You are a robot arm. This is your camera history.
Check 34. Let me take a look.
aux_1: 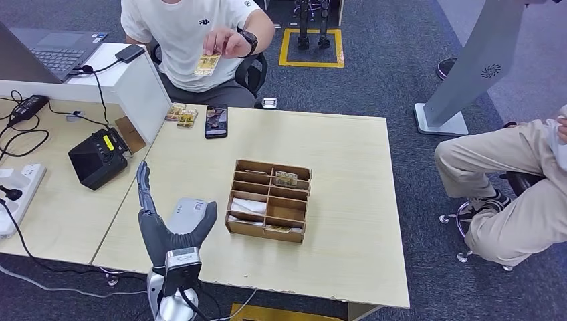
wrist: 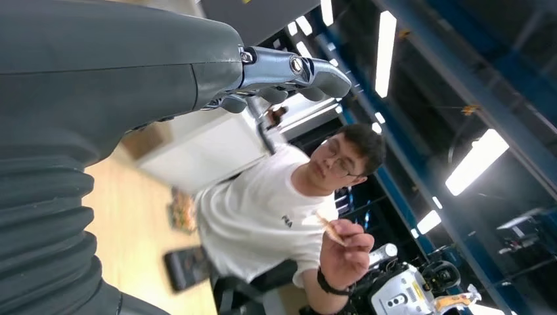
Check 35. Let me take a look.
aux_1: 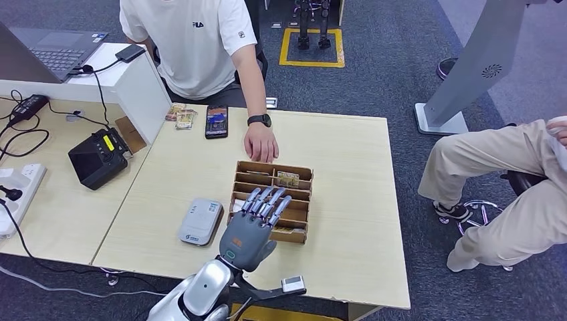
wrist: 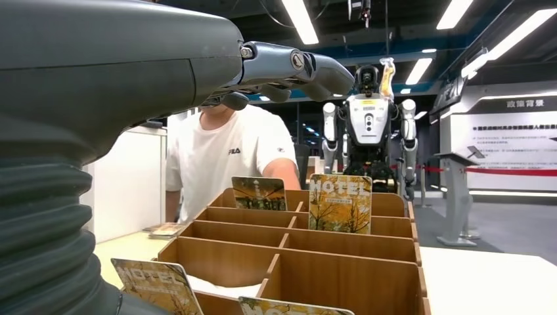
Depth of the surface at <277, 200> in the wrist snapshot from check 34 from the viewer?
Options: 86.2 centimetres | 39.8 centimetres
86.2 centimetres

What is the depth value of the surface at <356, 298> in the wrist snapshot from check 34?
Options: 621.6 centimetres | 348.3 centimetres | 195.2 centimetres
195.2 centimetres

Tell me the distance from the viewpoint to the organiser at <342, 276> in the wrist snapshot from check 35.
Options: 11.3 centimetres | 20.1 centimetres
20.1 centimetres

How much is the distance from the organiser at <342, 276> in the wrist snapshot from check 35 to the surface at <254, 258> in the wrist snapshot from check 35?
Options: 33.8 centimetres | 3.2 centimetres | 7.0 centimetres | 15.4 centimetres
7.0 centimetres

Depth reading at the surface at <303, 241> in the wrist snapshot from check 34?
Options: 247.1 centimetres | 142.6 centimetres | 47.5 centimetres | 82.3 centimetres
82.3 centimetres

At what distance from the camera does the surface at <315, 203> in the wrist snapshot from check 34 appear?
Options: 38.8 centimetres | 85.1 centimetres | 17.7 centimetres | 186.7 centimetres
85.1 centimetres

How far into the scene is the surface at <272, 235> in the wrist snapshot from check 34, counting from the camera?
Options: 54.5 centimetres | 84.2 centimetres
84.2 centimetres

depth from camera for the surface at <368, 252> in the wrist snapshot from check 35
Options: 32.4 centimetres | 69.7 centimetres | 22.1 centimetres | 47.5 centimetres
22.1 centimetres

